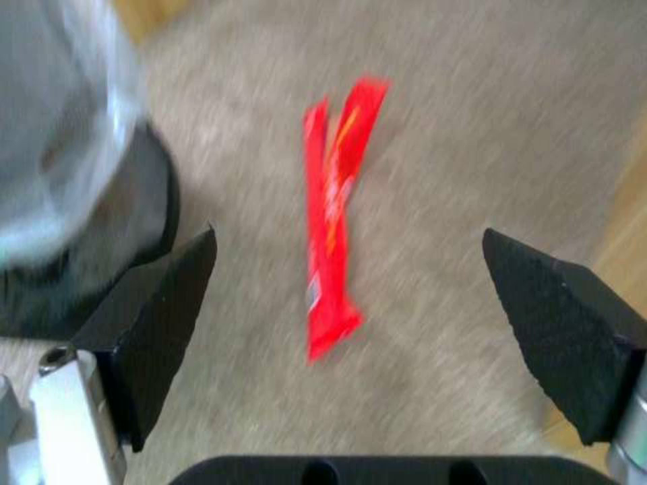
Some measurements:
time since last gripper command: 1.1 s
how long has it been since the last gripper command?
1.1 seconds
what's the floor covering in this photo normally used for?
covering a floor so it's softer underfoot
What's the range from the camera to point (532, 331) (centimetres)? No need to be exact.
10
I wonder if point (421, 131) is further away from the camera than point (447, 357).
yes
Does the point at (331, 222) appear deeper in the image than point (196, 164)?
no
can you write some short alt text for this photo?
a blurry wrist camera view of a shiny red packet lying on beige carpet between two black gripper fingers.
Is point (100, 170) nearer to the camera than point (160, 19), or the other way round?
point (100, 170)
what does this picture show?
a gripper with black fingers is held over a carpeted floor where a shiny red item lies, with a dark container and clear plastic off to the left.
